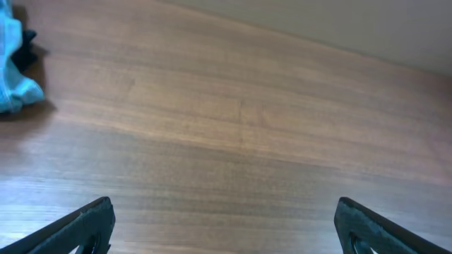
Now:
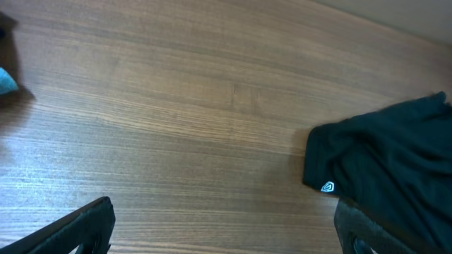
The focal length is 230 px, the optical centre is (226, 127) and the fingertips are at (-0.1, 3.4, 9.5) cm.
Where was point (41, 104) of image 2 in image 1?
[62, 115]
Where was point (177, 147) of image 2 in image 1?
[190, 154]
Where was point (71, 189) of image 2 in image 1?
[84, 190]
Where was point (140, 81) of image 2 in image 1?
[153, 97]
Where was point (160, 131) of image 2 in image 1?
[173, 140]
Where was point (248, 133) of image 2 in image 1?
[257, 143]
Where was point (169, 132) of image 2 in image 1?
[182, 141]
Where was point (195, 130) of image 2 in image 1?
[207, 140]
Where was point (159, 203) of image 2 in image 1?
[173, 206]
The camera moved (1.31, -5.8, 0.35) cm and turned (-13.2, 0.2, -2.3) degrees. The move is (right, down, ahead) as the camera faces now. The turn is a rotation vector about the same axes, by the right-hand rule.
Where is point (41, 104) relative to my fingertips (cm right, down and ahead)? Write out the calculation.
In image 1: (62, 115)
Lens distortion: small
With the camera's turn undone = (62, 115) rotated by (13.2, -0.2, 2.3) degrees = (55, 53)
Shift in y = 53 - 104 = -51 px
Pixels from centre = 53 - 127 = -74 px
Depth = (focal length · move down - pixels from centre · move ahead) / shift = (230 · (-5.8) - (-74) · 0.35) / (-51) = (-1334 - (-25.9)) / (-51) = -1308.1 / (-51) = 25.6 cm
Right of the camera ≈ -20.9 cm
Down from the camera ≈ -2.6 cm
From the fingertips = (right, down, depth) - fingertips = (-20.9, -2.6, 25.6) - (-0.1, 3.4, 9.5) = (-20.8, -6.0, 16.1) cm
Would closing now pinch that exact spot? no
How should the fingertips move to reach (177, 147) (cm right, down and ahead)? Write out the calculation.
In image 1: (190, 154)
Lens distortion: small
With the camera's turn undone = (190, 154) rotated by (13.2, -0.2, 2.3) degrees = (189, 99)
Shift in y = 99 - 147 = -48 px
Pixels from centre = 99 - 127 = -28 px
Depth = (focal length · move down - pixels from centre · move ahead) / shift = (230 · (-5.8) - (-28) · 0.35) / (-48) = (-1334 - (-9.8)) / (-48) = -1324.2 / (-48) = 27.6 cm
Right of the camera = (x - centre x) · depth / focal length = (177 - 226) · 27.6 / 230 = -5.9 cm
Down from the camera = (y - centre y) · depth / focal length = (147 - 127) · 27.6 / 230 = 2.4 cm
From the fingertips = (right, down, depth) - fingertips = (-5.9, 2.4, 27.6) - (-0.1, 3.4, 9.5) = (-5.8, -1.0, 18.1) cm
Would closing now pinch that exact spot? no
